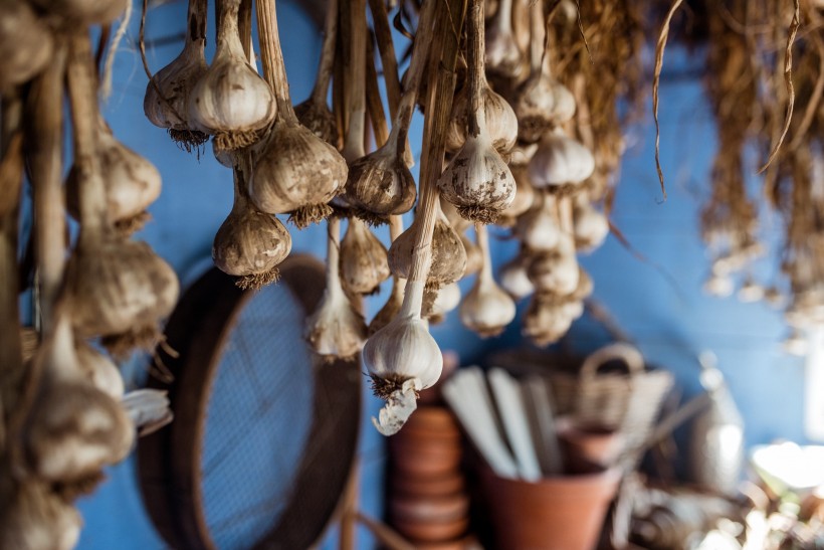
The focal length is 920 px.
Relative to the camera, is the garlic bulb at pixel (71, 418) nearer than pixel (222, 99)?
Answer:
yep
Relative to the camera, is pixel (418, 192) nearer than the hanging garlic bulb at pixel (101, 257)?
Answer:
nope
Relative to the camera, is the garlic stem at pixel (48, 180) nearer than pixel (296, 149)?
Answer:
yep
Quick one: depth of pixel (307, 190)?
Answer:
52.6 centimetres
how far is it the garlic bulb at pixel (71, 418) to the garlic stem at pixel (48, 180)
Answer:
10.8 centimetres
